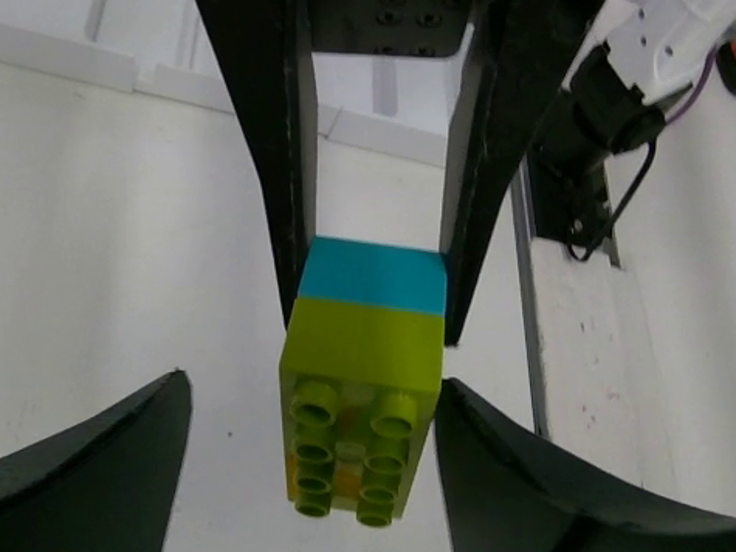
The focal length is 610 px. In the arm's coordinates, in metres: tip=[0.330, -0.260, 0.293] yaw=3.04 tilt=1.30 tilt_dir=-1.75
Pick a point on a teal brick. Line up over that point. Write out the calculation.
Teal brick: at (375, 273)
Going straight down, the gripper lands at: (310, 387)
Offset right in the image ≈ 0.007 m
Offset up in the image ≈ 0.018 m
Image right, in the arm's axes = (cos(yaw), sin(yaw)) = (cos(3.04), sin(3.04)) = (-0.995, 0.101)
Image up, in the arm's axes = (-sin(yaw), cos(yaw)) = (-0.101, -0.995)
Move = offset right × image right + offset up × image up = 0.007 × (-0.995, 0.101) + 0.018 × (-0.101, -0.995) = (-0.009, -0.017) m
New position = tip + move = (0.330, -0.260) + (-0.009, -0.017) = (0.321, -0.277) m
Distance to move = √((-0.009)² + (-0.017)²) = 0.019 m
Lined up before the move (within 0.02 m)? 0.019 < 0.02, so yes
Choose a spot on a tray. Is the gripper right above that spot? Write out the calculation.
Tray: at (42, 36)
Going straight down, the gripper lands at: (310, 387)
Offset right in the image ≈ -0.154 m
Offset up in the image ≈ 0.321 m
Image right, in the arm's axes = (cos(yaw), sin(yaw)) = (cos(3.04), sin(3.04)) = (-0.995, 0.101)
Image up, in the arm's axes = (-sin(yaw), cos(yaw)) = (-0.101, -0.995)
Move = offset right × image right + offset up × image up = -0.154 × (-0.995, 0.101) + 0.321 × (-0.101, -0.995) = (0.121, -0.335) m
New position = tip + move = (0.330, -0.260) + (0.121, -0.335) = (0.451, -0.595) m
Distance to move = √(0.121² + (-0.335)²) = 0.356 m
Lined up (within 0.02 m)? 0.356 ≥ 0.02, so no
